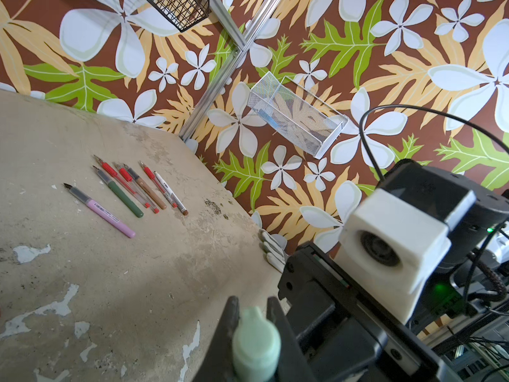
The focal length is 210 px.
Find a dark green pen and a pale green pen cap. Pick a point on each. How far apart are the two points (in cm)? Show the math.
Dark green pen: pixel (101, 173), depth ~ 38.5 cm
Pale green pen cap: pixel (255, 344), depth ~ 6.1 cm
Gap in the image plane ~ 28.0 cm
Depth gap = 38.5 - 6.1 = 32.4 cm
Straight-line distance = sqrt(gap in the image plane**2 + depth gap**2) = sqrt(28.0**2 + 32.4**2) = 42.8 cm
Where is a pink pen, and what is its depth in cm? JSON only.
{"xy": [94, 206], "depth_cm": 32.2}
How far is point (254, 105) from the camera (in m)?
0.655
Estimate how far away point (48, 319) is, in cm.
20.6
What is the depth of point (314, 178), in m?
0.710
